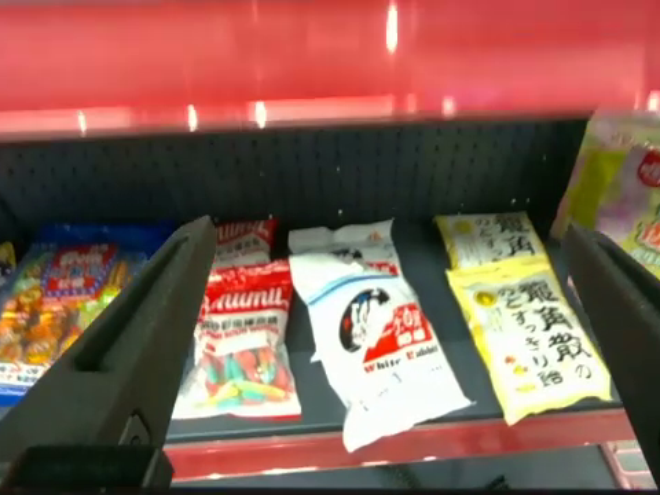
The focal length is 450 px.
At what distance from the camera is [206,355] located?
0.461 meters

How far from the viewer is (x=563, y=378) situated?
17.06 inches

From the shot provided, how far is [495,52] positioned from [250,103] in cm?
8.1

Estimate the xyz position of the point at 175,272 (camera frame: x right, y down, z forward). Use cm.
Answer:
(-3.5, 0.6, 10.5)

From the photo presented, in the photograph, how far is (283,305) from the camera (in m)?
0.493

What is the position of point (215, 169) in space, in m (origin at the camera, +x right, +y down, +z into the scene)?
(-0.134, -0.091, 0.542)

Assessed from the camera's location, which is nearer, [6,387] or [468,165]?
[6,387]

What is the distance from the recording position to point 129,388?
8.0cm

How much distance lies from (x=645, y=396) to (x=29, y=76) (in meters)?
0.188

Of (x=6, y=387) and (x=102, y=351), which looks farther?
(x=6, y=387)

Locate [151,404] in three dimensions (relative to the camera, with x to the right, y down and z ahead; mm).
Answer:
(-34, 30, 88)

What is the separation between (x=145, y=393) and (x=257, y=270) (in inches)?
17.14

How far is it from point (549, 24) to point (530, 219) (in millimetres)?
504

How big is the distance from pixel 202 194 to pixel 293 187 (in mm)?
111

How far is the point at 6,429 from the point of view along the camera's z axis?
70 millimetres

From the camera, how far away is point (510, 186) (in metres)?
0.574

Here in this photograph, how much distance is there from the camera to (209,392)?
44.2 cm

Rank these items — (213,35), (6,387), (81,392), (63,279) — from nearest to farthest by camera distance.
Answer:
(81,392), (213,35), (6,387), (63,279)

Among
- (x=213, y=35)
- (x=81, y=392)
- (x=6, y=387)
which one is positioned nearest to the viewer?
(x=81, y=392)

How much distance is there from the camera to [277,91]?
0.149m

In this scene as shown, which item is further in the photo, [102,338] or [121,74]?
[121,74]

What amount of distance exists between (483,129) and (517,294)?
0.194 m

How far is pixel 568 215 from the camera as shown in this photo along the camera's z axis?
0.545 meters
